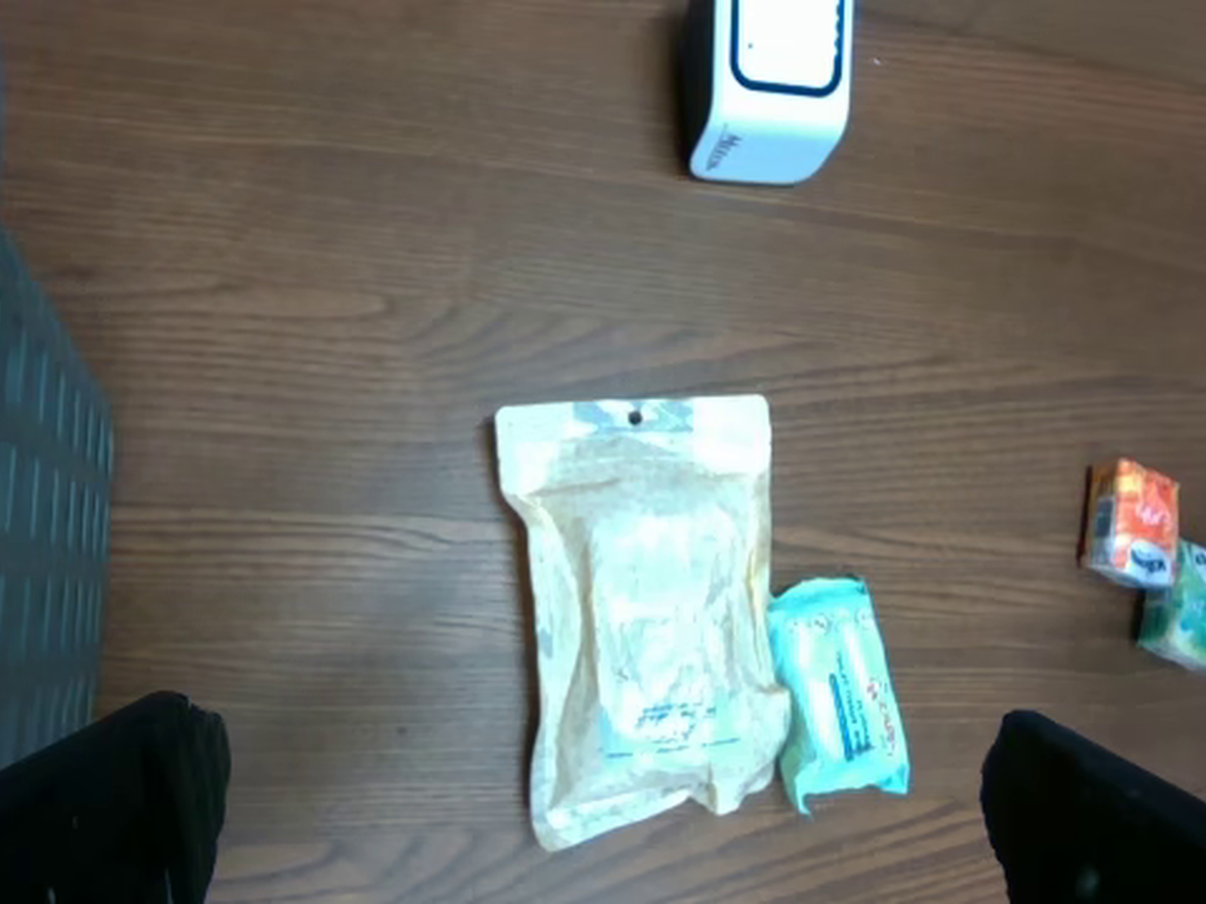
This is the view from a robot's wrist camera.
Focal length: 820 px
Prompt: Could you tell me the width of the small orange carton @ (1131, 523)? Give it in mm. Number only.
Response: 59

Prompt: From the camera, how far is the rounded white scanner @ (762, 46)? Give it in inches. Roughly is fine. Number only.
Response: 18

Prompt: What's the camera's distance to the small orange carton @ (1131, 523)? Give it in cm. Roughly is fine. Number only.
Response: 53

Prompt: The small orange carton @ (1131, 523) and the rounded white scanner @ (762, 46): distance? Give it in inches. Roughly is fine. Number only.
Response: 15

